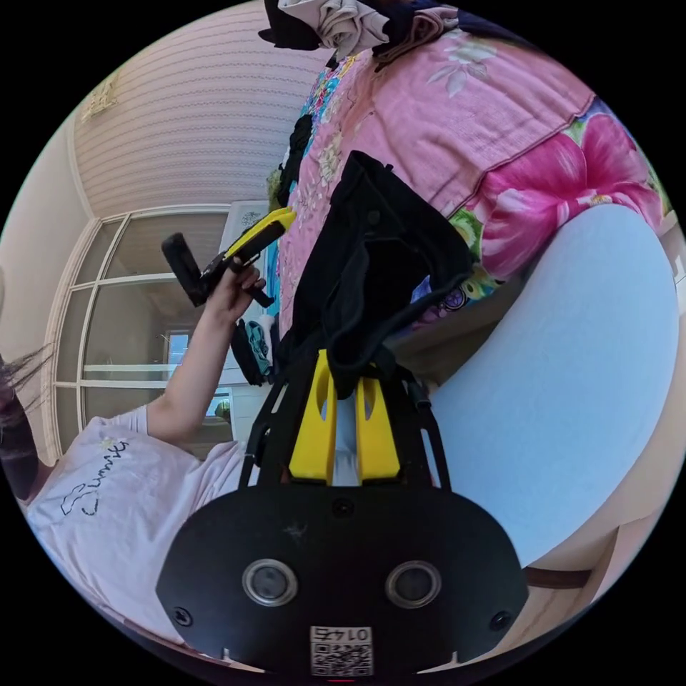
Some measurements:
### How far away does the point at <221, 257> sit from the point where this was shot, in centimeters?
26.8 centimeters

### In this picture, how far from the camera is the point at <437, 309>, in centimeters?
22.9 centimeters

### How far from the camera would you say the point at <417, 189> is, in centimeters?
16.0 centimeters

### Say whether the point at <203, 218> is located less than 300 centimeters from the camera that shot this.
yes

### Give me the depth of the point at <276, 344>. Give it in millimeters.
943 millimeters

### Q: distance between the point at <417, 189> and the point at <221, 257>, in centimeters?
29.3 centimeters

